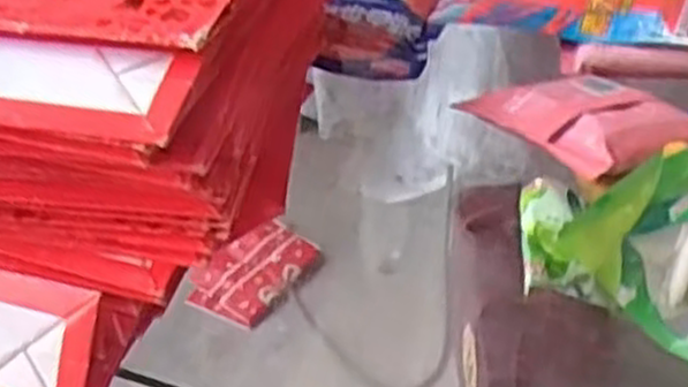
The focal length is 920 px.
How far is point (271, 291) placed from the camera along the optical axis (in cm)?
110.1

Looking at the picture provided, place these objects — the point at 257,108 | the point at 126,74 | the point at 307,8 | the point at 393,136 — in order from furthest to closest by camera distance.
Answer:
the point at 393,136 > the point at 307,8 > the point at 257,108 > the point at 126,74

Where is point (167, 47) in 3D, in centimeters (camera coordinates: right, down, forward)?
(-8.1, -6.6, 41.9)

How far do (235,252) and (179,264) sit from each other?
0.680 m

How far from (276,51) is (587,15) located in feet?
0.782

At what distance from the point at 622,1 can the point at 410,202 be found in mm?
581

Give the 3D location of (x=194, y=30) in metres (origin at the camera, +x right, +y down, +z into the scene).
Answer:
(-0.069, -0.075, 0.425)

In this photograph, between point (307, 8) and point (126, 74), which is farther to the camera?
point (307, 8)

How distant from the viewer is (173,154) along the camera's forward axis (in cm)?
41.3

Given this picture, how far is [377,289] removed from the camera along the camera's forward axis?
1.132 metres

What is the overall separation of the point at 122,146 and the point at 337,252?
0.770 metres

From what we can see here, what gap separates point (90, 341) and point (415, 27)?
0.347 metres

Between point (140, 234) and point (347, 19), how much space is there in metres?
0.277

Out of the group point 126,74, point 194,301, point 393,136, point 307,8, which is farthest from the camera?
point 393,136

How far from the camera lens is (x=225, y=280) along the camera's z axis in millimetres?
1113

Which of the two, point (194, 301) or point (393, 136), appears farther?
point (393, 136)

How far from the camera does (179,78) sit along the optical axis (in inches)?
16.24

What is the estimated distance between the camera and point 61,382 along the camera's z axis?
0.441 metres

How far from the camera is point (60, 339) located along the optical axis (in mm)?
443

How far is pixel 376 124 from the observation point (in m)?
1.218

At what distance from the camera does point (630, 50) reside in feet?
1.986

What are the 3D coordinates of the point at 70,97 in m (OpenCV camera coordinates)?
(-0.129, -0.045, 0.431)

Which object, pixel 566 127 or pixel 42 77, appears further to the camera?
pixel 566 127
